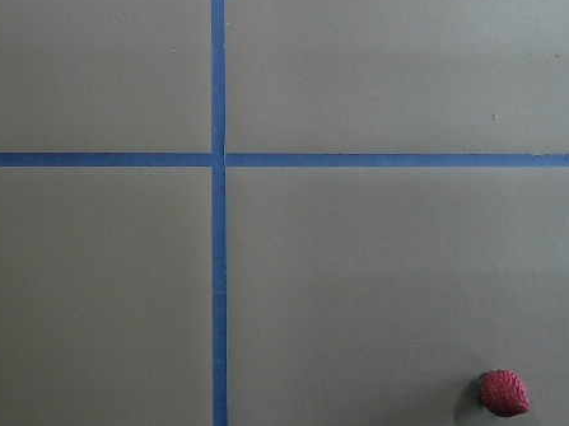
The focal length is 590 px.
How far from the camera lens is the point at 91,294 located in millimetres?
398

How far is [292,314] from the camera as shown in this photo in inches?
16.40

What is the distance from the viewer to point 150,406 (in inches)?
15.71

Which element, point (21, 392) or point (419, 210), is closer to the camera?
point (21, 392)

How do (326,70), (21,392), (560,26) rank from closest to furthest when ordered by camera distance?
(21,392)
(326,70)
(560,26)

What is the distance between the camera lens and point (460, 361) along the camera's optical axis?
1.415 feet

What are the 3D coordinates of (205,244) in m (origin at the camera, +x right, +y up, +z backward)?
(-0.055, -0.022, -0.412)

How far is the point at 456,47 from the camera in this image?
44.8 centimetres

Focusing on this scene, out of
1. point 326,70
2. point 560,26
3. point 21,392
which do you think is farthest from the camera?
point 560,26

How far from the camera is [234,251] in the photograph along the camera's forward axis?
0.41 m

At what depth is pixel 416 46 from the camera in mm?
444

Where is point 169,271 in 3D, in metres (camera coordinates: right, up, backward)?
(-0.079, -0.040, -0.407)

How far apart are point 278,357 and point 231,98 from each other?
186mm

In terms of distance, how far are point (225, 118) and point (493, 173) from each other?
0.20 m

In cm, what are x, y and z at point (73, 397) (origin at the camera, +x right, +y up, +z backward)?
(-14.1, -12.3, -39.2)

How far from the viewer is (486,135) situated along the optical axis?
1.466 ft

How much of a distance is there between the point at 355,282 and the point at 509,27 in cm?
22.8

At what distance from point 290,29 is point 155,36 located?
9.8 centimetres

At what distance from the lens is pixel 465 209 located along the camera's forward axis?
44.0 centimetres

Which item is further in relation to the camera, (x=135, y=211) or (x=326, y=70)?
(x=326, y=70)

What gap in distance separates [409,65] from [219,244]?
19.3 centimetres

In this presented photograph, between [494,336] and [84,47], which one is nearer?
[84,47]

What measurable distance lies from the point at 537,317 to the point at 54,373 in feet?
1.12
